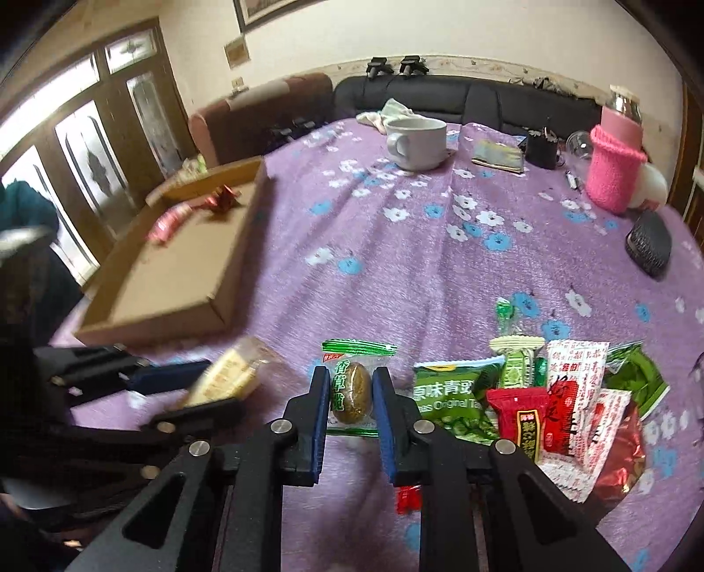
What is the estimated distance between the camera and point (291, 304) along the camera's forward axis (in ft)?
0.671

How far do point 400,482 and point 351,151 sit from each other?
0.480 metres

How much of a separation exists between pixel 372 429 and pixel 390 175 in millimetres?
316

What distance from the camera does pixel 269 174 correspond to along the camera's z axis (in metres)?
0.398

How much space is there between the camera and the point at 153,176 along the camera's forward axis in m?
2.274

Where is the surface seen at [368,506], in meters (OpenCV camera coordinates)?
(0.010, 0.103, 0.108)

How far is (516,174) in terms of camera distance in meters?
0.302

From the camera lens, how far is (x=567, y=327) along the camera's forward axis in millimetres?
148

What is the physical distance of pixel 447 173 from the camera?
12.27 inches

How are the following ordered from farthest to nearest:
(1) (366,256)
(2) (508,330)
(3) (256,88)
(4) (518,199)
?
(3) (256,88)
(4) (518,199)
(1) (366,256)
(2) (508,330)

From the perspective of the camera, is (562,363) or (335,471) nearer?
(562,363)

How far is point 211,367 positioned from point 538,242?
0.289 m

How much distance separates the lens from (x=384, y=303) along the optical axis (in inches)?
7.52

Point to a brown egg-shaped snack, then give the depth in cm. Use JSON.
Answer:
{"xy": [354, 387], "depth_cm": 11.6}

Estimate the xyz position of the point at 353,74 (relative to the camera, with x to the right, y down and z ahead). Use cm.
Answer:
(3.5, -153.0, 131.9)

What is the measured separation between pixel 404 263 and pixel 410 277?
1.7 centimetres

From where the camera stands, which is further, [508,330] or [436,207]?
[436,207]

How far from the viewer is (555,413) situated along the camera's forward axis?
91mm
